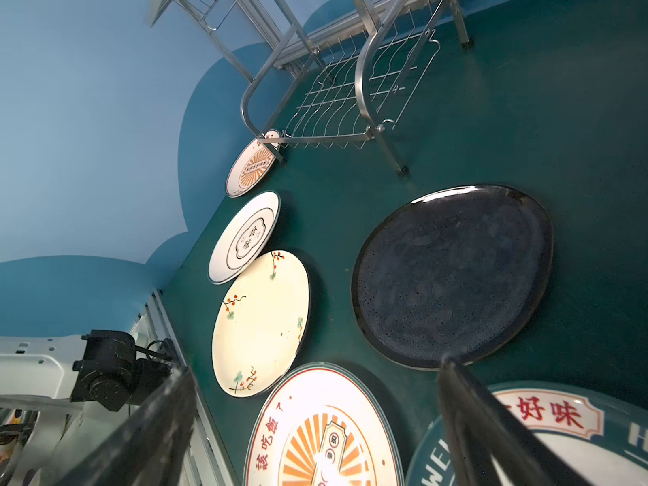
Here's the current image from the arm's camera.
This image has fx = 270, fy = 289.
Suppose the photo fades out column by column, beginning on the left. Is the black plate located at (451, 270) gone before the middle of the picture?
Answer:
no
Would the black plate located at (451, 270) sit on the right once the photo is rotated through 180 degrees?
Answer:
no
